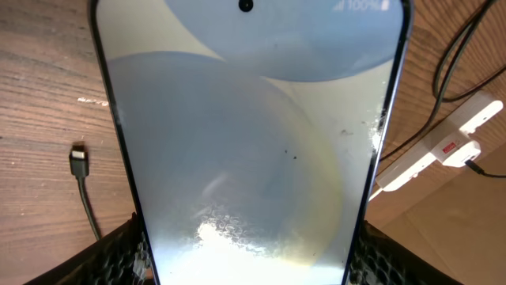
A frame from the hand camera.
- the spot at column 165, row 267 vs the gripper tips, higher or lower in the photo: lower
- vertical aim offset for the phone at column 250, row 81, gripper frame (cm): 5.8 up
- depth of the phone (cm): 6.4
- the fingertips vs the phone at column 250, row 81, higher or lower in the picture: lower
